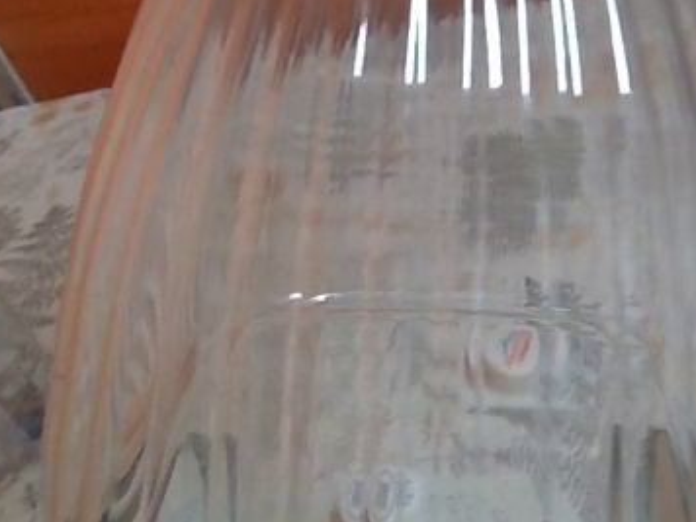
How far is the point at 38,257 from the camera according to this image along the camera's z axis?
526mm

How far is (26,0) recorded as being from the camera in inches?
28.80

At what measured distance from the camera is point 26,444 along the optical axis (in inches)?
14.61

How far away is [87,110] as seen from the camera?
0.69m

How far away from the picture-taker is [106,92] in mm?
714
